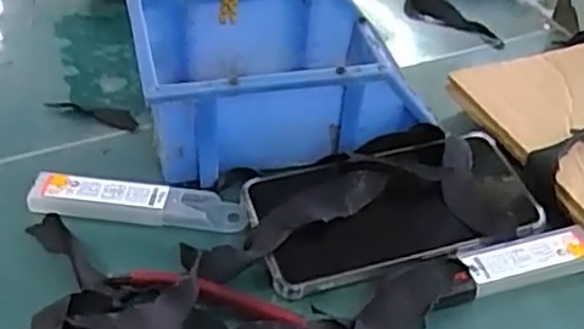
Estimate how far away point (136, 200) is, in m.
0.433
